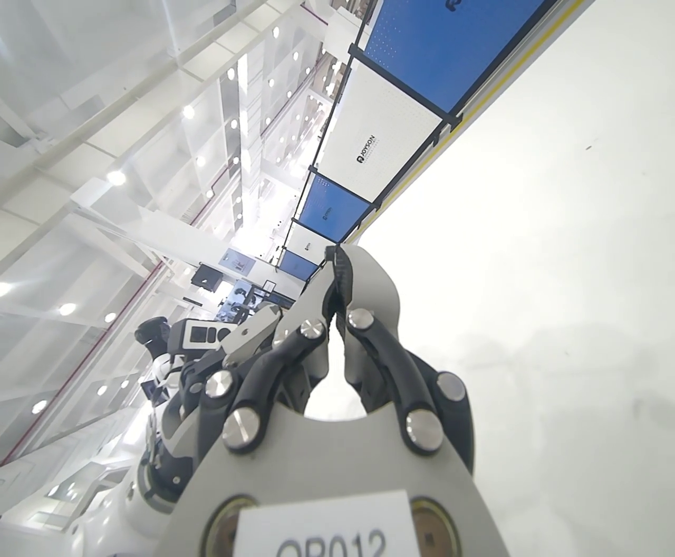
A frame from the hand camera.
* **depth to the surface at (129, 154):** 421 cm
* **the surface at (581, 134) to the surface at (347, 141) dist:** 268 cm
* **est. distance the surface at (301, 213) to the surface at (534, 392):** 382 cm
* **the surface at (534, 392) z-depth:** 14 cm
* **camera range to the surface at (581, 134):** 19 cm
* **camera range to the surface at (199, 125):** 541 cm
* **measured depth of the surface at (256, 109):** 606 cm
* **the surface at (301, 213) camera range:** 378 cm
